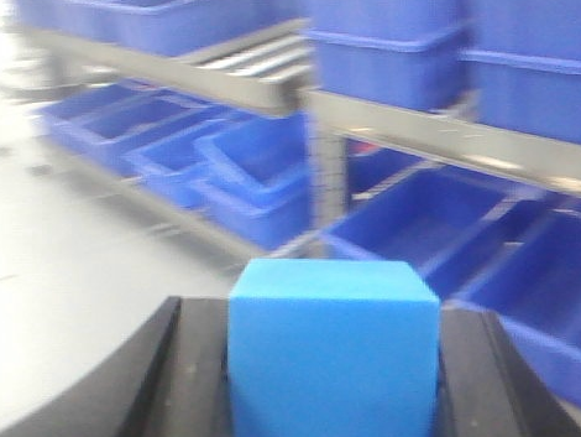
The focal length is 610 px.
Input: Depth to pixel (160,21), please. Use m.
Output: That's 1.801 metres.
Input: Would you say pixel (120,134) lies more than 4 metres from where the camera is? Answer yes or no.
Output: no
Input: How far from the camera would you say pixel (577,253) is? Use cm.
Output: Roughly 160.3 centimetres from the viewpoint.
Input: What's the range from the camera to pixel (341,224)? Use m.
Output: It's about 1.673 metres away.
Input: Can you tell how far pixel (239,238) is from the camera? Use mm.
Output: 2021 millimetres from the camera.
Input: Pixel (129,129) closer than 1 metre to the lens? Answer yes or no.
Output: no
